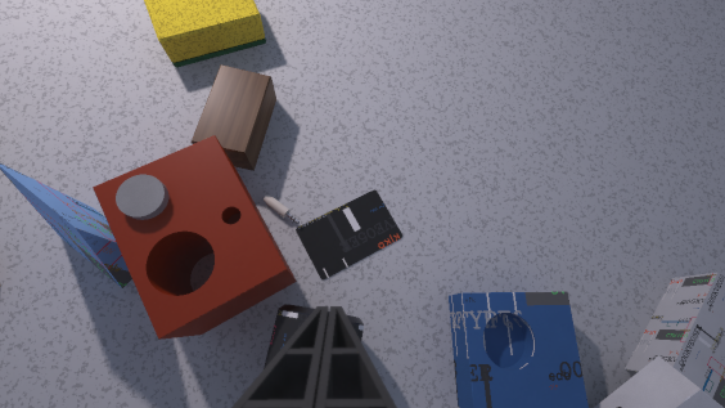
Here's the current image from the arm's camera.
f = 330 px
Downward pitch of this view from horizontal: 69 deg
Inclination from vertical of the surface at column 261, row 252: 90 deg
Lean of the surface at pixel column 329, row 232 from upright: 90 deg
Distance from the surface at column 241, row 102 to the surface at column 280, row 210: 0.10m
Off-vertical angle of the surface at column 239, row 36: 1 deg
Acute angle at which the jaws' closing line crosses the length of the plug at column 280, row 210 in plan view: 37 deg
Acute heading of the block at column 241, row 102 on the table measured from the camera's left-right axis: 79 deg
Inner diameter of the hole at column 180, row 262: 0.04m
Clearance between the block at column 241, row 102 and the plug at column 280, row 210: 0.03m
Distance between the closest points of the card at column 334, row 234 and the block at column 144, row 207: 0.02m
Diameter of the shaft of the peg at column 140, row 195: 0.03m
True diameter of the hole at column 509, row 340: 0.04m
